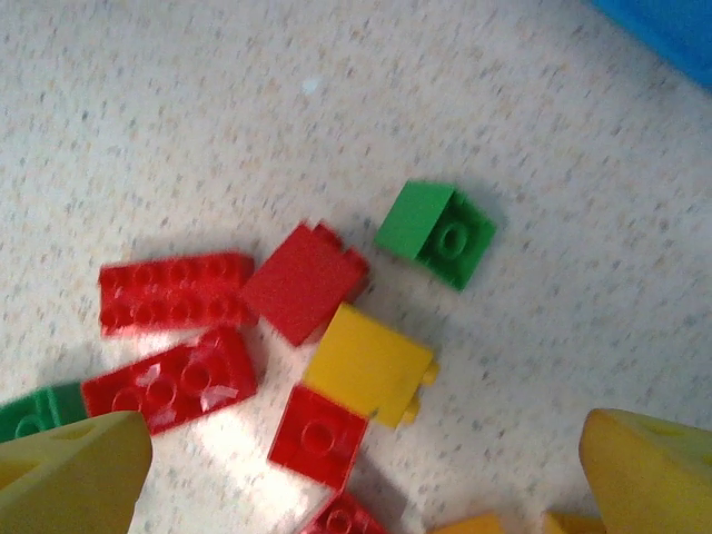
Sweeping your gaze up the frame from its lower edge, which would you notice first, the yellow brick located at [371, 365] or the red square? The yellow brick.
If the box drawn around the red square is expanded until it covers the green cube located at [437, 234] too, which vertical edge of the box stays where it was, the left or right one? Left.
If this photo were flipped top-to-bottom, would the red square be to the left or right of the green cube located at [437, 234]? Left.
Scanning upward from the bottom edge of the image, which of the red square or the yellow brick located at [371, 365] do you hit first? The yellow brick.
